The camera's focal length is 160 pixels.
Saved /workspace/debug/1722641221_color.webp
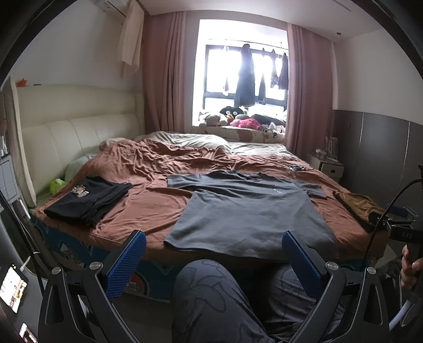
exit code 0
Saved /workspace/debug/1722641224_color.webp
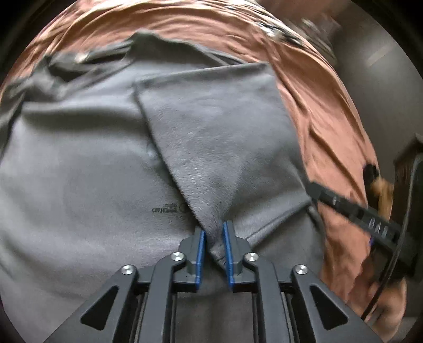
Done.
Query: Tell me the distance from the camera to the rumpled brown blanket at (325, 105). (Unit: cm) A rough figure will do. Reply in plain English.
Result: The depth is 23 centimeters.
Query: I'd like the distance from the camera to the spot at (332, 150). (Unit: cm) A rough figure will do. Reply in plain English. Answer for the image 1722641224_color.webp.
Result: Somewhere near 18 centimeters.
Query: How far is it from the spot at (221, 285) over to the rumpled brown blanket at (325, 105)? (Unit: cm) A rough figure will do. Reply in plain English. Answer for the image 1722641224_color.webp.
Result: About 33 centimeters, straight-line.
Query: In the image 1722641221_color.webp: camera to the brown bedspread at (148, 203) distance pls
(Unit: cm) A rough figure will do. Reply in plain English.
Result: The camera is 55 centimeters from the brown bedspread at (148, 203).
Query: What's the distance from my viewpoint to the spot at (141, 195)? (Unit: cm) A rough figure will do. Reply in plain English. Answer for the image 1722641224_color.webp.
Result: The depth is 10 centimeters.
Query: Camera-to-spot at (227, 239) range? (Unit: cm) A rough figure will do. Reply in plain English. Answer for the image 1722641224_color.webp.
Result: Its depth is about 9 centimeters.
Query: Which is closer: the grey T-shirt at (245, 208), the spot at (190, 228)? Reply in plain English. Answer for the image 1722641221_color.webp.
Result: Looks like the spot at (190, 228).
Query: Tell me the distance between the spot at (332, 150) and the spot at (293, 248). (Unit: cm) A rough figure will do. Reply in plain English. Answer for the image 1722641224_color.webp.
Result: About 16 centimeters, straight-line.
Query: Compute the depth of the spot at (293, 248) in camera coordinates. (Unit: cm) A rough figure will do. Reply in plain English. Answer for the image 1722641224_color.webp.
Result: Depth: 12 centimeters.
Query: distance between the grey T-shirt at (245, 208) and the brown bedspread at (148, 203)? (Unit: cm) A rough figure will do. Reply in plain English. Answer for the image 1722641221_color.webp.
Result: 35 centimeters
